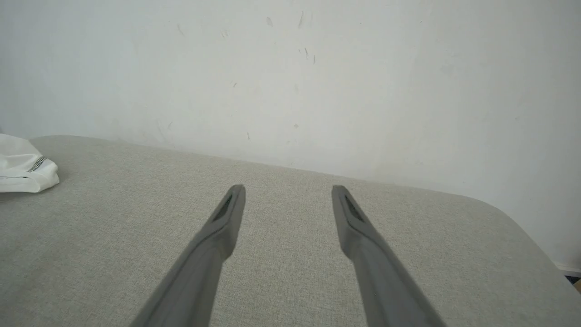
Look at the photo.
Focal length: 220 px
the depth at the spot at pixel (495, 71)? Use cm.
42.1 cm, roughly.

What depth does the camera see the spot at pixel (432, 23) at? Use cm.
40.2 cm.

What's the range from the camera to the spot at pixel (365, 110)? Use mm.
About 508 mm.

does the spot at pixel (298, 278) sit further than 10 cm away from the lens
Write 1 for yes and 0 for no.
1

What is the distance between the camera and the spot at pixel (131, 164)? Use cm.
41.9 cm, roughly.

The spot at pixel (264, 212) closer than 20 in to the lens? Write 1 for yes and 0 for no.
1

